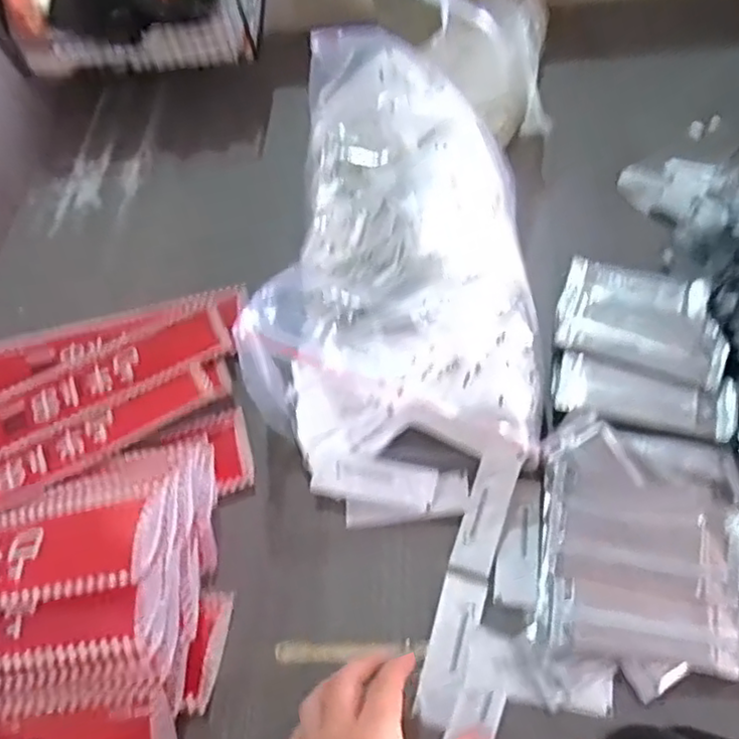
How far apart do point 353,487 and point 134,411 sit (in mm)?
189

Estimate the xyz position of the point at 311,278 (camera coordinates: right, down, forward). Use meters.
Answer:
(-0.044, -0.071, 0.521)

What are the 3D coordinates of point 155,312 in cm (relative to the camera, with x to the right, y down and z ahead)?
(-19.9, -5.3, 63.3)

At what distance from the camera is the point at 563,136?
74.6cm

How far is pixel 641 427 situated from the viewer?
0.476m

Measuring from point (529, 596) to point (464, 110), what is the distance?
37.7 centimetres

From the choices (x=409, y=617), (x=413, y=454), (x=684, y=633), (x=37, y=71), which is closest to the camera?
(x=684, y=633)

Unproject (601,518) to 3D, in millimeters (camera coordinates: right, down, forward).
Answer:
(160, 102, 447)

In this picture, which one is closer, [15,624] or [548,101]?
[15,624]

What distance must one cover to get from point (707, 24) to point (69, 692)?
3.174 ft

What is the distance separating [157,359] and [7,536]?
182mm

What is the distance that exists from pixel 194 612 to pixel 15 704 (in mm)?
115

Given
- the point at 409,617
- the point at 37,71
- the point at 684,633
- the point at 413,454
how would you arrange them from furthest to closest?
the point at 37,71, the point at 413,454, the point at 409,617, the point at 684,633

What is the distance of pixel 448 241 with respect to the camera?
19.64 inches

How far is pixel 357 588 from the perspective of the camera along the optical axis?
46.9cm

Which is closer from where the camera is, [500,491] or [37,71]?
[500,491]

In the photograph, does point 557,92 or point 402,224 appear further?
point 557,92

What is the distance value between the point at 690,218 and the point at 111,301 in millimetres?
557

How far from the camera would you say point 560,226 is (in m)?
0.631

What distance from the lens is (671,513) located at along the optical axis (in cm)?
44.3

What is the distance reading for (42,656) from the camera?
419mm

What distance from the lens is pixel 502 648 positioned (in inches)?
16.98

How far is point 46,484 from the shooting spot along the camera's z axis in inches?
19.54
